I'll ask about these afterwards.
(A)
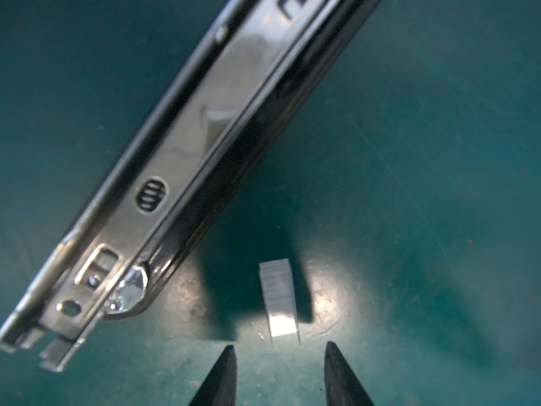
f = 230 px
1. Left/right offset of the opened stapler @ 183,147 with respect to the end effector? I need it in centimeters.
It's 2.3 centimetres left.
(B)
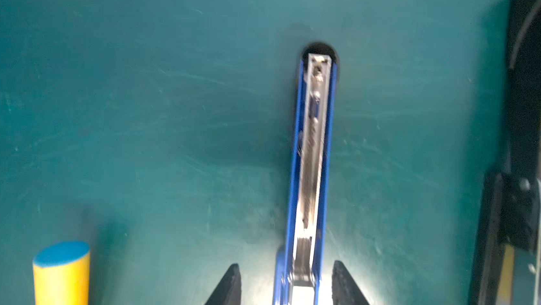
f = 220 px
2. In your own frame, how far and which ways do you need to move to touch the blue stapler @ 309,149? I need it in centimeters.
1.8 centimetres right, 1.6 centimetres up and 7.0 centimetres forward in the gripper frame.
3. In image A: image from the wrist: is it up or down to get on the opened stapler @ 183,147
Up, toward the opened stapler @ 183,147.
